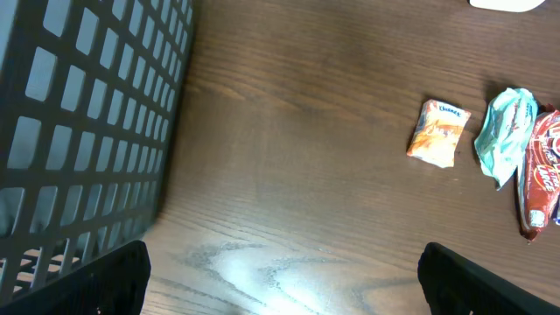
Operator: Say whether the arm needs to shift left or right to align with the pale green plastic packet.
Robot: Right.
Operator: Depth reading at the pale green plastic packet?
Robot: 32.9 cm.
